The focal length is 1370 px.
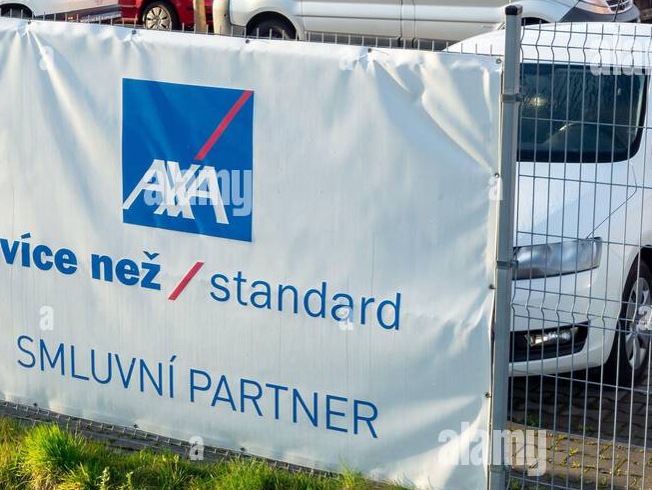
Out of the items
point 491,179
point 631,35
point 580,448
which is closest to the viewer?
point 491,179

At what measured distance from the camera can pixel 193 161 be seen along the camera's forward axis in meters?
5.32

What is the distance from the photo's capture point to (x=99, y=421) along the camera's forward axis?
5.70 m

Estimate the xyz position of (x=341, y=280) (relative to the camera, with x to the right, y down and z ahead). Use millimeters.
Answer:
(58, 132, 5142)

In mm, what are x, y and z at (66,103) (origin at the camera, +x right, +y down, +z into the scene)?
(-1065, -581, 5554)

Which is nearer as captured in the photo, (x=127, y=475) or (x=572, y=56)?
(x=127, y=475)

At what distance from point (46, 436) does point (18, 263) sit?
76cm

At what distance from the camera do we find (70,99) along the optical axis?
5.54 meters

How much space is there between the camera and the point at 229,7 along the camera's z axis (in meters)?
17.4

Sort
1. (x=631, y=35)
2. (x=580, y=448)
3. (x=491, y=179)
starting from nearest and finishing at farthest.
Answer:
(x=491, y=179) < (x=580, y=448) < (x=631, y=35)

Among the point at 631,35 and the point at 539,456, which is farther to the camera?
the point at 631,35

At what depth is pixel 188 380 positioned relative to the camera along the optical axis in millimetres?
5492

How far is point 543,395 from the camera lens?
6495 mm

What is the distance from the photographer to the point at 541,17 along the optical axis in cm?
1631

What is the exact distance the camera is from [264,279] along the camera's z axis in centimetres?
527

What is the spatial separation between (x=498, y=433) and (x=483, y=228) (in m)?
0.74

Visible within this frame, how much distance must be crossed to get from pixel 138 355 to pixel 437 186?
1489 mm

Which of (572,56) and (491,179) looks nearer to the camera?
(491,179)

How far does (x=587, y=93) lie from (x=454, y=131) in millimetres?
1711

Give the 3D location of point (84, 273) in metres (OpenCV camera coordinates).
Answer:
(-1.00, 0.12, 5.62)

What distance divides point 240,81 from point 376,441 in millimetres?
1452

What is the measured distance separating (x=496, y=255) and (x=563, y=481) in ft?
3.52

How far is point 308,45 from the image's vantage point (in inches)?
200
